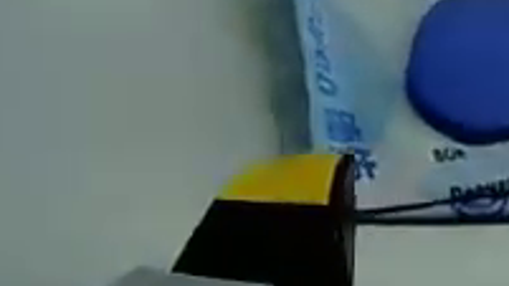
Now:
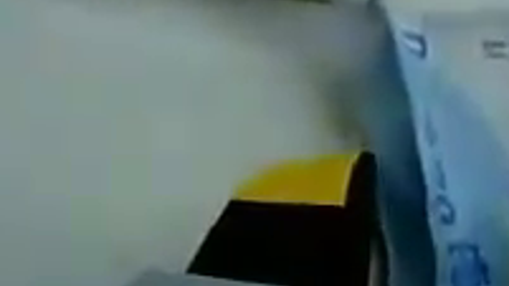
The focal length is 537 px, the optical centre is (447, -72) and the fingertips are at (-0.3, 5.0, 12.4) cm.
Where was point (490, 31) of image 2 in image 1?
out of view
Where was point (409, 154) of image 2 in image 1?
[294, 46]
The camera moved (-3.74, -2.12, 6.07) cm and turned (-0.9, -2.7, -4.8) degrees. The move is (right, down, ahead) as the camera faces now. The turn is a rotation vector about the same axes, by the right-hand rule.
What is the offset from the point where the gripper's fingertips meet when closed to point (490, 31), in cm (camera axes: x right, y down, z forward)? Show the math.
Match in image 1: out of view, so can't triangulate
Depth ≈ 17.4 cm
Right of the camera = (x - centre x) × depth / focal length = (490 - 447) × 17.4 / 537 = 1.4 cm
Down from the camera = (y - centre y) × depth / focal length = (31 - (-72)) × 17.4 / 537 = 3.3 cm
Offset = (right, down, depth) - fingertips = (1.4, 3.3, 17.4) - (-0.3, 5.0, 12.4) = (1.7, -1.7, 5.0) cm
Is that point where the fingertips would close? no
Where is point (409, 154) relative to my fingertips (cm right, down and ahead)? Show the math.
Match in image 1: (294, 46)
Lens distortion: large, but it mostly cancels out here
With the camera's turn undone = (294, 46) rotated by (0.9, 2.7, 4.8) degrees = (313, 24)
Parallax in y = 24 - 154 = -130 px
Pixels from centre = 24 - (-72) = 96 px
Depth = (focal length × move down - pixels from centre × move ahead) / parallax = (537 × (-2.12) - 96 × 6.07) / (-130) = (-1138.44 - 582.72) / (-130) = -1721.16 / (-130) = 13.2 cm
Right of the camera ≈ -1.0 cm
Down from the camera ≈ 5.9 cm
Offset = (right, down, depth) - fingertips = (-1.0, 5.9, 13.2) - (-0.3, 5.0, 12.4) = (-0.7, 0.9, 0.8) cm
Is that point where the fingertips would close? maybe
